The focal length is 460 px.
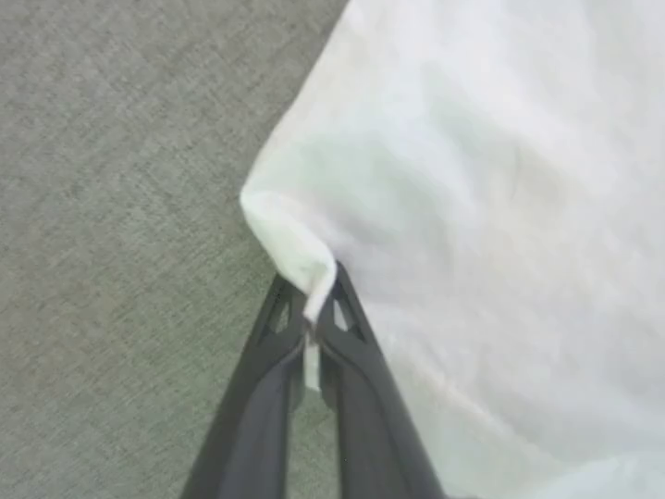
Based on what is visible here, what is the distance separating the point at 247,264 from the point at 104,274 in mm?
35

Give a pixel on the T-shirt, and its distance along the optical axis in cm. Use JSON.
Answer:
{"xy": [536, 201], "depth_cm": 10.2}

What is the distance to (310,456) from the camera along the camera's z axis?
0.120 m

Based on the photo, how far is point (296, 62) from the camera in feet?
0.288

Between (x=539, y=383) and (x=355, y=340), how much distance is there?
0.056 m

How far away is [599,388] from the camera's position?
0.375ft

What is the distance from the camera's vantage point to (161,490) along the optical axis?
12.5 cm

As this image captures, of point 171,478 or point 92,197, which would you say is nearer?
point 92,197

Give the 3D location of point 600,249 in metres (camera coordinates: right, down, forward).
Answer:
(0.060, 0.000, 0.105)

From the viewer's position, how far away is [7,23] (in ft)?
0.287

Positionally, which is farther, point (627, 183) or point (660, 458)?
point (660, 458)

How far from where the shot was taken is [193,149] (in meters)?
0.094

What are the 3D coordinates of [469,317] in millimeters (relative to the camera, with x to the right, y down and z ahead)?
(33, 16, 112)

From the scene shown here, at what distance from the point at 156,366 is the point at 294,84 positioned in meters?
0.076

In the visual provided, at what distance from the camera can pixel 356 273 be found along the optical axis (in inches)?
4.22

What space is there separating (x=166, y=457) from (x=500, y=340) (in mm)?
94

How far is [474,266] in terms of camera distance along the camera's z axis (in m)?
0.107
